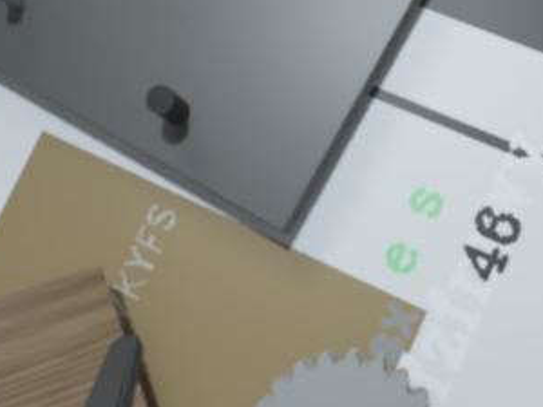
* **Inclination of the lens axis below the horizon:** 76°
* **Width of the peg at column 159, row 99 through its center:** 0.8 centimetres
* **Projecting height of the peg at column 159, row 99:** 1.4 centimetres
